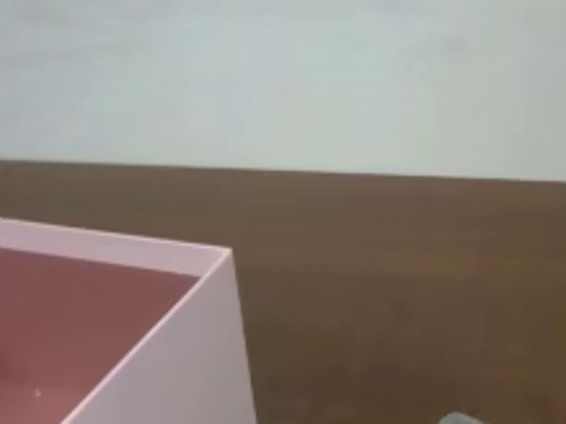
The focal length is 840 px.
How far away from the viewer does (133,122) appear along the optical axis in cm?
68.0

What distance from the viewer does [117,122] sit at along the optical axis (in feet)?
2.243

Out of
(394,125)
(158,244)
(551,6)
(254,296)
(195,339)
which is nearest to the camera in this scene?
(195,339)

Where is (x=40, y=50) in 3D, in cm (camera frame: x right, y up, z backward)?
(-17.9, 12.1, -67.6)

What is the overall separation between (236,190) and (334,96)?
10.0 cm

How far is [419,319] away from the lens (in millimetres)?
454

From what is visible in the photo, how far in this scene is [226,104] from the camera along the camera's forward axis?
65.2 centimetres

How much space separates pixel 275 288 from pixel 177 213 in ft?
0.441

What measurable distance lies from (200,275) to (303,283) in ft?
0.520

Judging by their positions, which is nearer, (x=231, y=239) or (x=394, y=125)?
(x=231, y=239)

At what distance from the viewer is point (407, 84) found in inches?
23.85

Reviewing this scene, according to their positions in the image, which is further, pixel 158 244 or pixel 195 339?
pixel 158 244

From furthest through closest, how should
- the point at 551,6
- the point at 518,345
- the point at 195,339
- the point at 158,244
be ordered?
the point at 551,6, the point at 518,345, the point at 158,244, the point at 195,339

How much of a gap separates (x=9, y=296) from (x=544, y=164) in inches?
14.99

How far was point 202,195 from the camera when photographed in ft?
2.069

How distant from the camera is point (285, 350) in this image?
438 millimetres

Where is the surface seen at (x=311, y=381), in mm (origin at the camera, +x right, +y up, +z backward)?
(15, -83, -411)

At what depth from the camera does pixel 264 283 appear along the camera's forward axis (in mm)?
506

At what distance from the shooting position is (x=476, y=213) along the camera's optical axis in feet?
1.861

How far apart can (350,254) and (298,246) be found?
0.036m

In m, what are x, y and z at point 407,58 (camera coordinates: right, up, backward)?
(0.090, 0.109, -0.599)

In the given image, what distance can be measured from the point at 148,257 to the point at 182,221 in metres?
0.232
